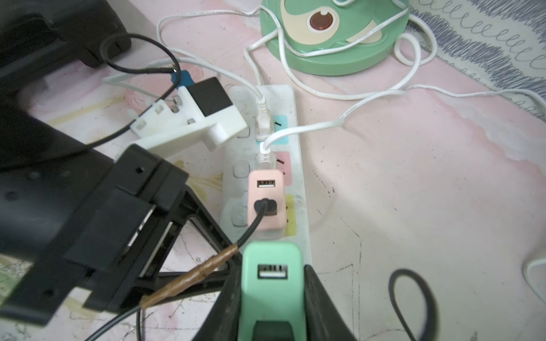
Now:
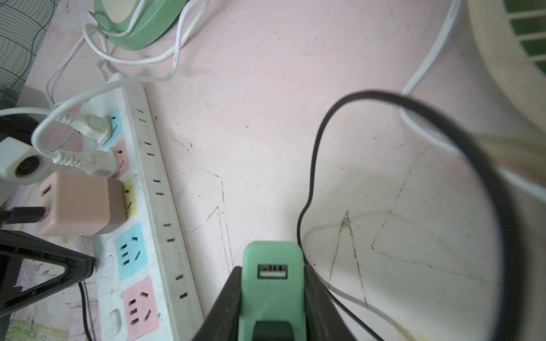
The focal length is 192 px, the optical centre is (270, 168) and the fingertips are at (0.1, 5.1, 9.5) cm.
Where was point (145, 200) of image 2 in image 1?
[307, 229]
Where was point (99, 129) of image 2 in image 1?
[271, 129]
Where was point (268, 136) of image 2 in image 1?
[413, 228]
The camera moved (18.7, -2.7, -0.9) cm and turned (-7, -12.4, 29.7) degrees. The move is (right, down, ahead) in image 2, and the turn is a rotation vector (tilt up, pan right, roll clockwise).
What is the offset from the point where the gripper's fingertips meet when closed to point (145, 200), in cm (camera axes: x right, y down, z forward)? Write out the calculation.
In image 1: (307, 229)
Lens distortion: small
Corrected for the turn = (307, 229) rotated by (7, 12.4, -29.7) degrees = (371, 170)
Parallax in x = 371 - 145 = 226 px
Pixels from centre = 371 - 270 = 101 px
Depth = (focal length · move right - pixels from centre · move ahead) / parallax = (192 · 18.7 - 101 · (-0.9)) / 226 = (3590.4 - (-90.9)) / 226 = 3681.3 / 226 = 16.3 cm
Right of the camera = (x - centre x) · depth / focal length = (145 - 270) · 16.3 / 192 = -10.6 cm
Down from the camera = (y - centre y) · depth / focal length = (200 - 168) · 16.3 / 192 = 2.7 cm
Offset = (right, down, depth) - fingertips = (-10.6, 2.7, 16.3) - (0.1, 5.1, 9.5) = (-10.7, -2.4, 6.8) cm
If I closed now, would that point be between the fingertips? no
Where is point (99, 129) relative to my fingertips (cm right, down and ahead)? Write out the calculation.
In image 1: (271, 129)
Lens distortion: small
Corrected for the turn = (271, 129) rotated by (7, 12.4, -29.7) degrees = (285, 98)
Parallax in x = 285 - 99 = 186 px
Pixels from centre = 285 - 270 = 15 px
Depth = (focal length · move right - pixels from centre · move ahead) / parallax = (192 · 18.7 - 15 · (-0.9)) / 186 = (3590.4 - (-13.5)) / 186 = 3603.9 / 186 = 19.4 cm
Right of the camera ≈ -17.3 cm
Down from the camera ≈ -3.7 cm
Offset = (right, down, depth) - fingertips = (-17.3, -3.7, 19.4) - (0.1, 5.1, 9.5) = (-17.4, -8.8, 9.9) cm
If I closed now, would that point be between the fingertips? no
